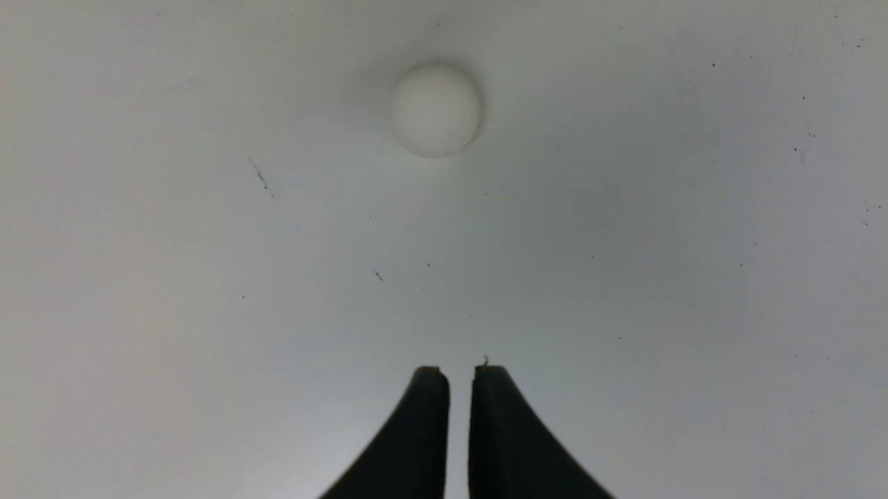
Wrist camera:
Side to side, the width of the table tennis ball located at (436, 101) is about 0.04 m.
